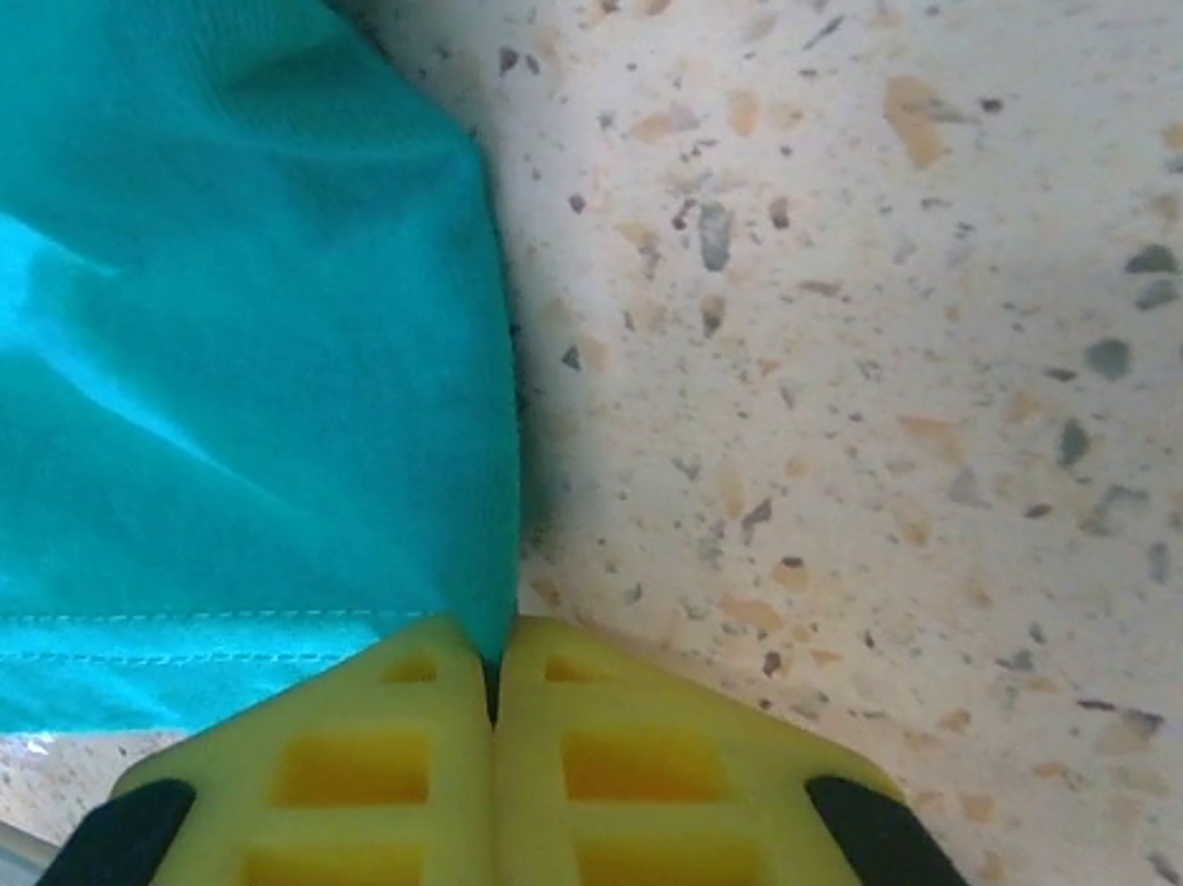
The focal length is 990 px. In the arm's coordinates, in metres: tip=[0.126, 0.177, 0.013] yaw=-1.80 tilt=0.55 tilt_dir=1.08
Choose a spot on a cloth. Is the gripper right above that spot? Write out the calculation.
Cloth: at (94, 374)
Going straight down, the gripper lands at: (527, 641)
Error right in the picture ≈ -0.045 m
Error up in the picture ≈ 0.024 m
Picture right, in the arm's axes = (cos(yaw), sin(yaw)) = (cos(-1.80), sin(-1.80)) = (-0.227, -0.974)
Picture up, in the arm's axes = (-sin(yaw), cos(yaw)) = (0.974, -0.227)
Move = error right × picture right + error up × picture up = -0.045 × (-0.227, -0.974) + 0.024 × (0.974, -0.227) = (0.034, 0.038) m
New position = tip + move = (0.126, 0.177) + (0.034, 0.038) = (0.160, 0.215) m
Distance to move = √(0.034² + 0.038²) = 0.051 m
Lined up (within 0.02 m)? 0.051 ≥ 0.02, so no
